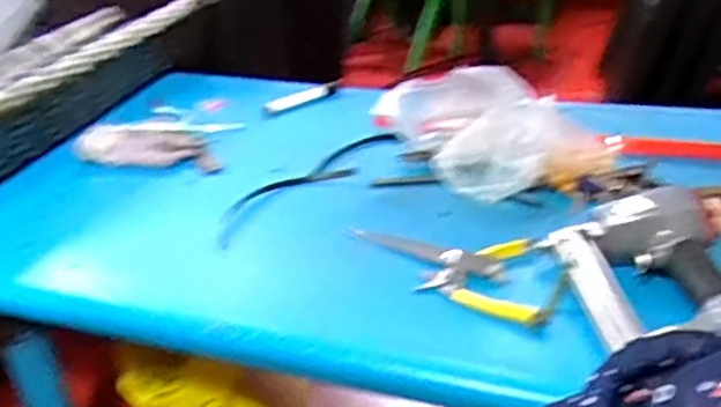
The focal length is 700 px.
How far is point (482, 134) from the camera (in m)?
0.816
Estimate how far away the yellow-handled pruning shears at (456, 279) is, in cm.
72.5
